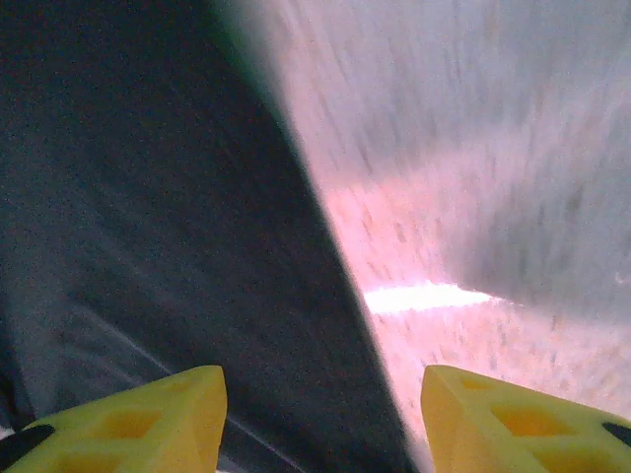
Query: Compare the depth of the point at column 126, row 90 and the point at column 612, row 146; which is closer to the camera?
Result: the point at column 612, row 146
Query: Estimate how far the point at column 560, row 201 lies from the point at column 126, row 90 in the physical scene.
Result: roughly 13.4 cm
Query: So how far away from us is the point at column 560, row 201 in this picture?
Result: roughly 8.5 cm
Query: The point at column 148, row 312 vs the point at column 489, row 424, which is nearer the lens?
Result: the point at column 489, row 424
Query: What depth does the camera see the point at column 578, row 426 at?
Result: roughly 6.1 cm
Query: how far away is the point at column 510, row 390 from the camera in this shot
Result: roughly 7.4 cm
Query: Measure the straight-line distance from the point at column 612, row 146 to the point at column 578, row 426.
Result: roughly 5.4 cm
